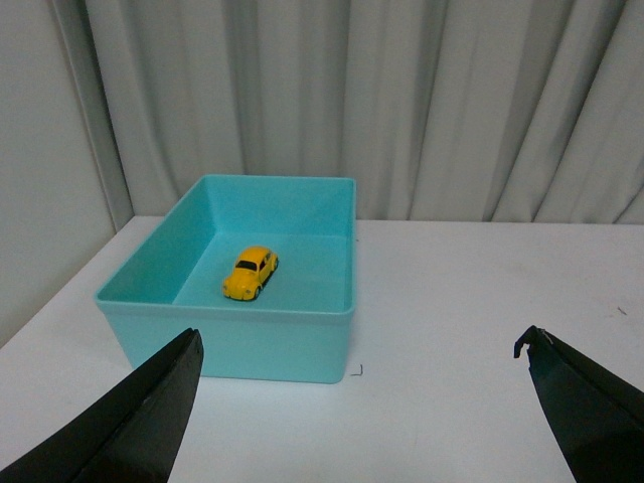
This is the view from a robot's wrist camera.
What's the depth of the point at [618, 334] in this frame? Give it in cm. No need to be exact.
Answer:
48
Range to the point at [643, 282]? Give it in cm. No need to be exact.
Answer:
57
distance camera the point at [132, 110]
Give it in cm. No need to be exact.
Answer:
59
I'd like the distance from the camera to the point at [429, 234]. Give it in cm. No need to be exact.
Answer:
69
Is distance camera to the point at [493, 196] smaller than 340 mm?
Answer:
Nope
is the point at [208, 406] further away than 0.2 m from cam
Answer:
Yep
